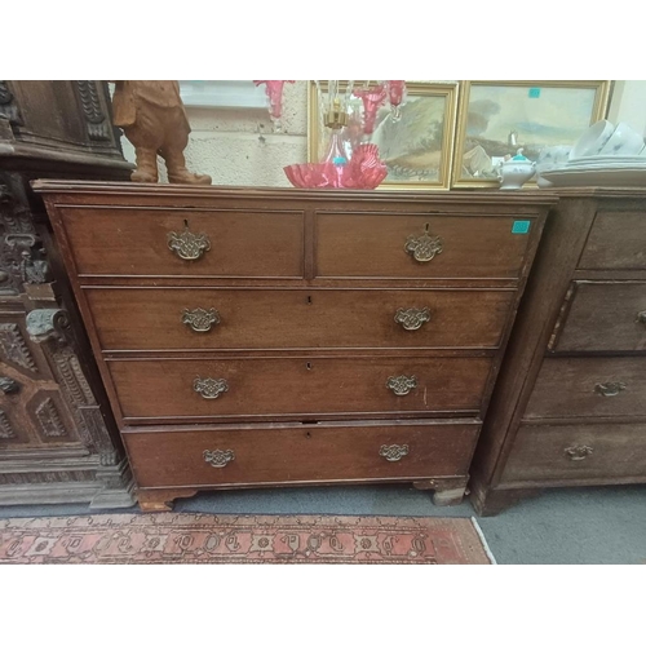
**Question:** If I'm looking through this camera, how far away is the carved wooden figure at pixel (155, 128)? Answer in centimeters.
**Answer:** Approximately 80.4 cm

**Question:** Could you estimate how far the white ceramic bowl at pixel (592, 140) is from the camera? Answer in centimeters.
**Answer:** Approximately 81.5 cm

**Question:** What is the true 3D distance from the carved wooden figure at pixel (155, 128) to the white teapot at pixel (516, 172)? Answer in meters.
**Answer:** Approximately 0.836 m

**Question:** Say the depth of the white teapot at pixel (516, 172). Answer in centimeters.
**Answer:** Approximately 92.0 cm

